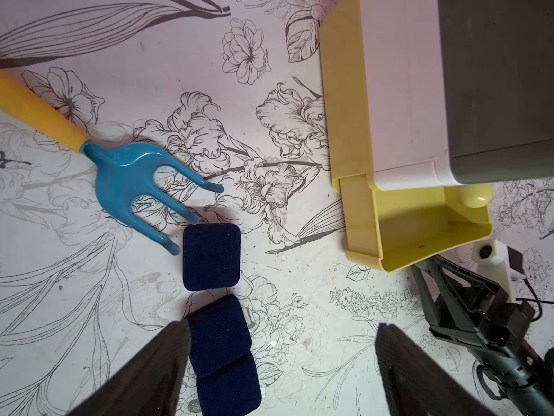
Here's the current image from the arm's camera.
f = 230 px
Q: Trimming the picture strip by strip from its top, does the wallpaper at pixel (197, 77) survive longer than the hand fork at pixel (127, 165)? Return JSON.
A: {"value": "no"}
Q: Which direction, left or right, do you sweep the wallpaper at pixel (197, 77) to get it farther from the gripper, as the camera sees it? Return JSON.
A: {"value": "left"}
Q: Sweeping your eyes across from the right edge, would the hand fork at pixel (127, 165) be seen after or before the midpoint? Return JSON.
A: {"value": "after"}
